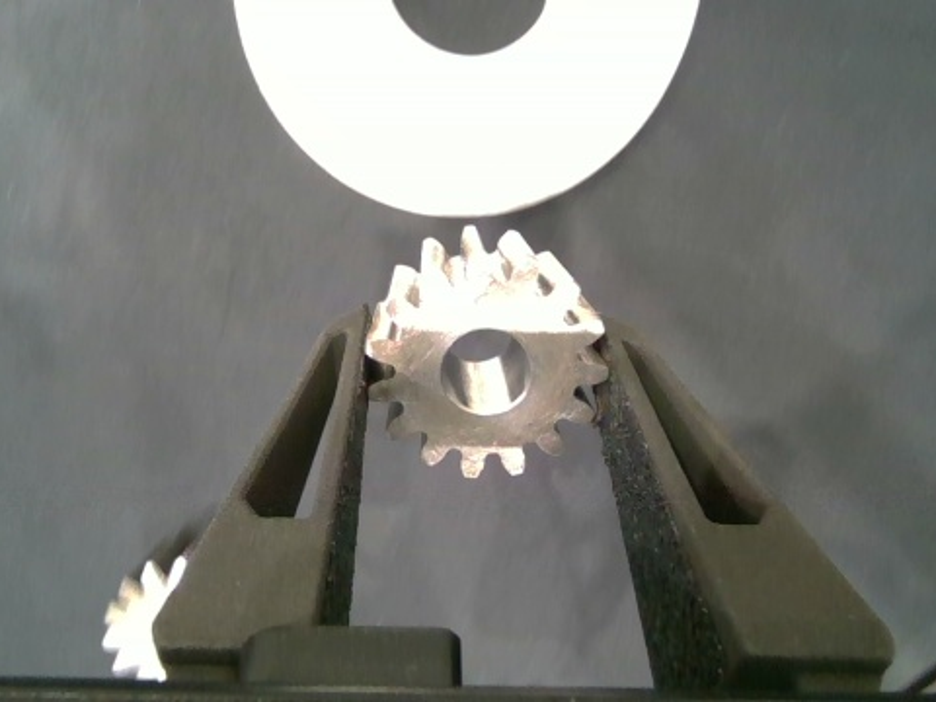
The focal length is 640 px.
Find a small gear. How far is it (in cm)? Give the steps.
Position in the image: (480, 398)
Endpoints: (407, 434), (563, 268)
Span in the image = √((563 − 407)² + (434 − 268)²) = 228 px
Real span ≈ 4.1 cm
Distance = focal length × real span / span in the image = 640 × 4.1 / 228 = 11.5 cm
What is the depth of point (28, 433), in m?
0.222
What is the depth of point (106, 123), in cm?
20.3
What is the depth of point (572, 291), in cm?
10.6
